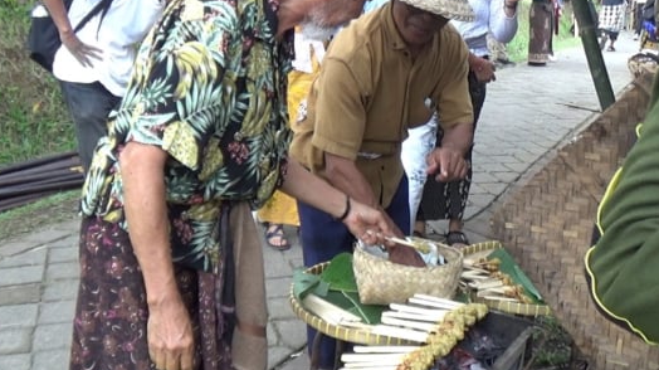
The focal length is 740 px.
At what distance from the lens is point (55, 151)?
6775mm

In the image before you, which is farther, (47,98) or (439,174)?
(47,98)

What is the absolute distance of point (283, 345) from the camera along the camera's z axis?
348cm

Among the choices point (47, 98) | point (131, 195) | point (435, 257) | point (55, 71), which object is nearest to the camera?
point (131, 195)

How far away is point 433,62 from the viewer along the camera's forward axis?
274 centimetres

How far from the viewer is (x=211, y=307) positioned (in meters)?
1.91

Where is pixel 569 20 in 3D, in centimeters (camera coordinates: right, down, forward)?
(647, -444, 2017)

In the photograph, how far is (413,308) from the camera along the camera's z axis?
2025 millimetres

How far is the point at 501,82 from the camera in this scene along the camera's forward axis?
37.1ft

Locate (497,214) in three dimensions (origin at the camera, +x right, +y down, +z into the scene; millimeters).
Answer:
(410, 72, 1823)

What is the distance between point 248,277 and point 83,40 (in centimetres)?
260

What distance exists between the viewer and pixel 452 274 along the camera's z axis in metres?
2.13

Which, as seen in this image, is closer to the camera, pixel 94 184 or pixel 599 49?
pixel 94 184

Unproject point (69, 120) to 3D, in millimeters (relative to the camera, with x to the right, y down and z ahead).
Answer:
(-2580, -643, 7219)

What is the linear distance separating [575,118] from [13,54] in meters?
6.30

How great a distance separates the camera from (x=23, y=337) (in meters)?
3.46

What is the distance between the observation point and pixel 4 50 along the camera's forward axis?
23.6 feet

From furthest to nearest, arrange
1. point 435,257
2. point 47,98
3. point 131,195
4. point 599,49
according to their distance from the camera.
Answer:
point 47,98, point 599,49, point 435,257, point 131,195

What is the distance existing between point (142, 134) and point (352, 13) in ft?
2.22

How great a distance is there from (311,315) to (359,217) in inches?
14.4

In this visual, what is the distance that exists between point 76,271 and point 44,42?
1.36 metres

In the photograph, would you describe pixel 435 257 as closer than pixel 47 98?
Yes

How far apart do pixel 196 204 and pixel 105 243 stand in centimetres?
25
